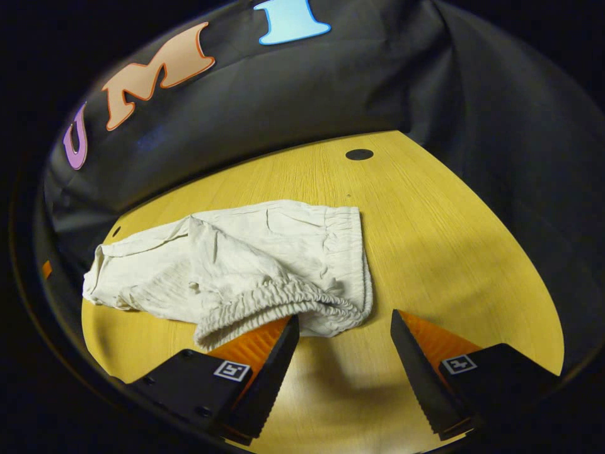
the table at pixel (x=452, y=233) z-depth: 16.6 cm.
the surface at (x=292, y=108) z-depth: 35.9 cm.
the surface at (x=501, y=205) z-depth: 30.2 cm.
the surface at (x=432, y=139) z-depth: 37.8 cm.
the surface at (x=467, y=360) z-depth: 4.3 cm.
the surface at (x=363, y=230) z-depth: 20.4 cm.
